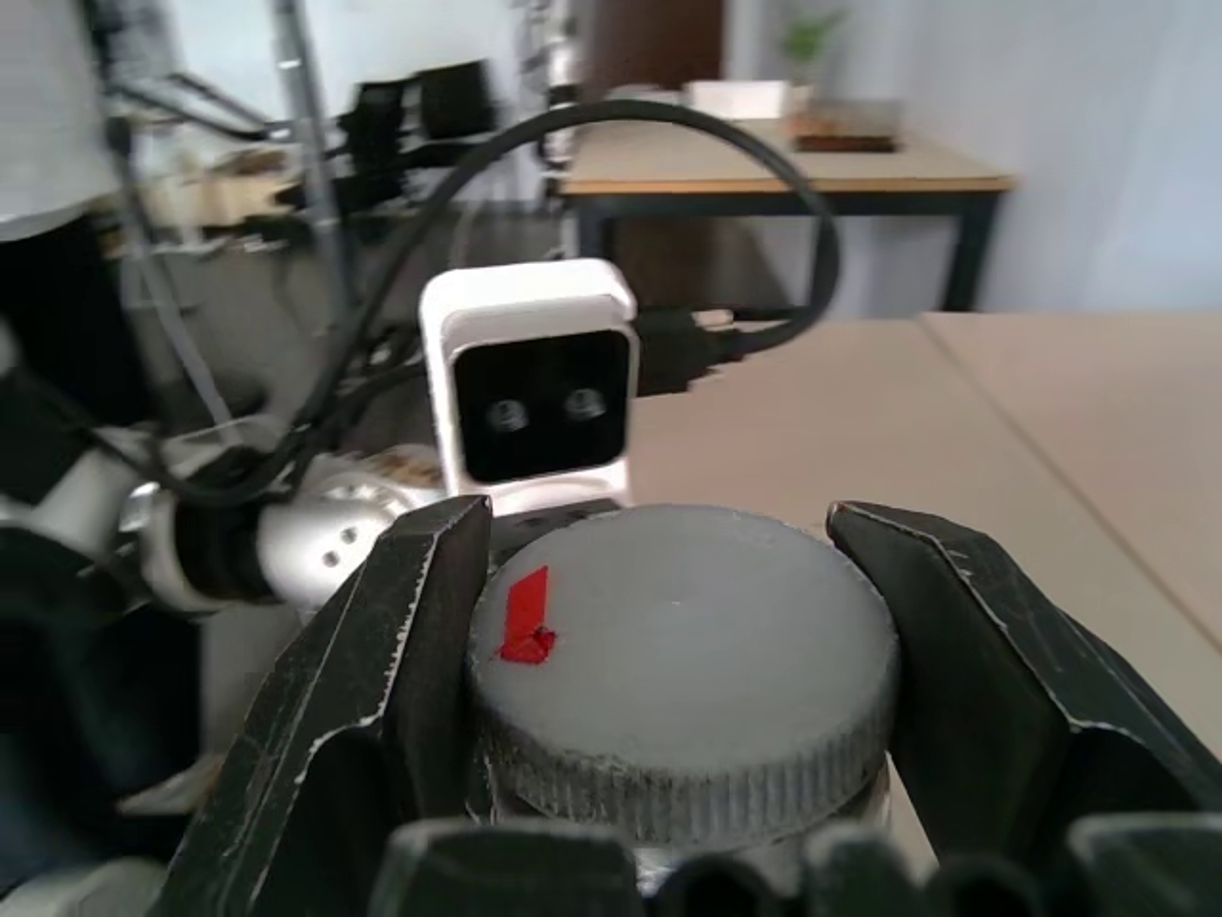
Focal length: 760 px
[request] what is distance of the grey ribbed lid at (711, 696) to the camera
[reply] Approx. 7.3 cm
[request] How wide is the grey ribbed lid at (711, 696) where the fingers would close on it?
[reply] Approx. 4.3 cm
